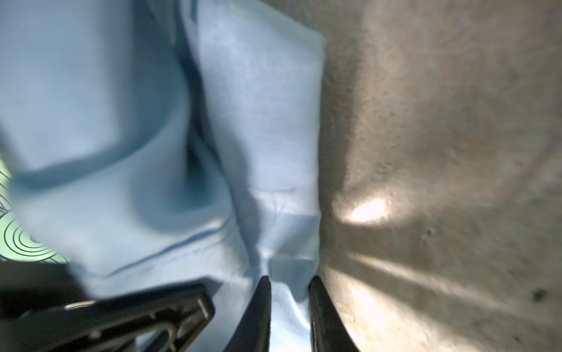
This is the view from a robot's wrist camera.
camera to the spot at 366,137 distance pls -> 2.6 in
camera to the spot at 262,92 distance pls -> 2.4 in
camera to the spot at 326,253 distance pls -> 3.9 in
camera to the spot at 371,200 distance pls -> 2.9 in
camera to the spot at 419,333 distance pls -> 3.2 in
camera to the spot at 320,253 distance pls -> 4.1 in
